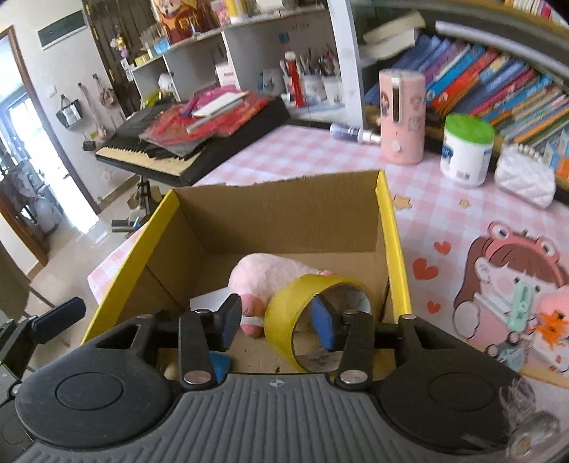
**Question:** what depth is the cartoon mat at (498, 285) at
Measure in cm. Format: JSON
**Answer:** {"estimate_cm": 23.2}

**Question:** Please estimate how far the point at (270, 274) lies from the point at (351, 133). Measure in cm. Format: JSON
**Answer:** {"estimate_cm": 39.6}

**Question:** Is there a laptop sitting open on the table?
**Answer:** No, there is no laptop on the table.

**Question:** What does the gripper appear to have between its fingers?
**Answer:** The yellow roll appears to be between the gripper's black fingers, though it isn't clear whether they are actually grasping it.

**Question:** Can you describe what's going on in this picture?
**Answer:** A black gripper reaches over an open cardboard box with yellow edges that holds a few items, including a yellow ring-shaped roll and something pale pink. The box sits on a light-coloured table with a pink patterned canister and a white tub with a green lid behind it. Shelves and rows of colourful items fill the background.

